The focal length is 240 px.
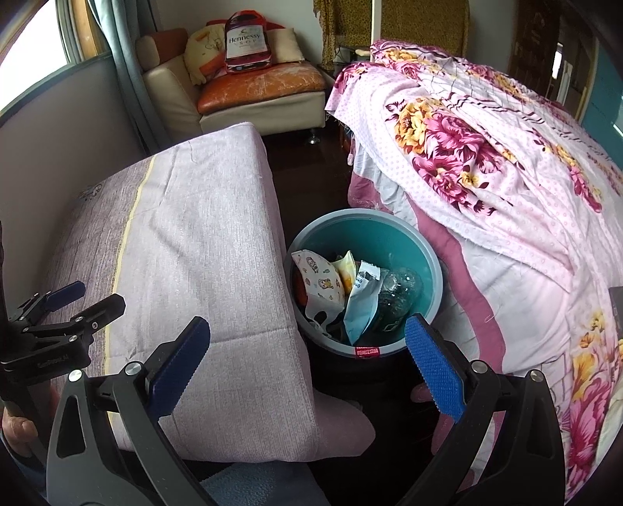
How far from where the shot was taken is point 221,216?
1.093 feet

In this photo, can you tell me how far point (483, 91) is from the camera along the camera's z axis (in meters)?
0.40

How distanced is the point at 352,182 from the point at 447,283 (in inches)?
16.45

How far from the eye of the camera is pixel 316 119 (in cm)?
111.3

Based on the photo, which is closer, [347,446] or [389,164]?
[347,446]

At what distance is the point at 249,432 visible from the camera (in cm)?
17.6

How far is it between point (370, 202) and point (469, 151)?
15.88 inches

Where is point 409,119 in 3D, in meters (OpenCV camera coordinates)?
(0.196, -0.253, 0.380)

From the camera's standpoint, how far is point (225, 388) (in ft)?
0.67

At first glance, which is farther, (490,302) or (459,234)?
(459,234)

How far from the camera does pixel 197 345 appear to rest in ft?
0.31

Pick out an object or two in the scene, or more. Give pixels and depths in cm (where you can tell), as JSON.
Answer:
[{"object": "cream sofa", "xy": [249, 90], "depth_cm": 92.9}, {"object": "red printed bag", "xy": [245, 43]}, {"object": "flowered bed", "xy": [506, 164]}, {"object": "teal bin", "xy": [393, 234], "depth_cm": 39.2}, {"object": "pale blue pouch", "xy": [360, 308], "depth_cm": 33.9}, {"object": "cloth-covered table", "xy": [203, 234], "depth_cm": 32.0}]

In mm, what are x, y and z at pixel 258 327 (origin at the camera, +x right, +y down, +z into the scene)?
(-51, 80, 237)

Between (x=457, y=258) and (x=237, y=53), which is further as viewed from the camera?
(x=237, y=53)

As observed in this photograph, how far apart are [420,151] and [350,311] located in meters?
0.29

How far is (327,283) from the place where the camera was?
34.2 cm

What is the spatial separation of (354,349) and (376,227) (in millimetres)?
216

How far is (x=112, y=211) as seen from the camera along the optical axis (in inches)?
14.97
